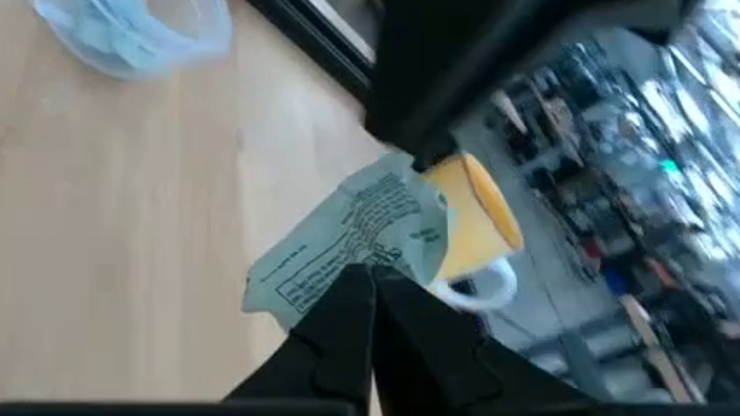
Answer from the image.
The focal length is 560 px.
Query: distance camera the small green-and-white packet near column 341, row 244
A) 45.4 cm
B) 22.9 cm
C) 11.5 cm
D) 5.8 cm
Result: C) 11.5 cm
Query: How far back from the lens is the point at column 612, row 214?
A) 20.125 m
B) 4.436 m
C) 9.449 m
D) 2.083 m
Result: B) 4.436 m
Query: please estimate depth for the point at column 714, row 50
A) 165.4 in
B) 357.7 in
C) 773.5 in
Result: A) 165.4 in
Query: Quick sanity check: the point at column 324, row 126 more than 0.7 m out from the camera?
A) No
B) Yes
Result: A) No
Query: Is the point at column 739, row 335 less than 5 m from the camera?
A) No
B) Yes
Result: B) Yes
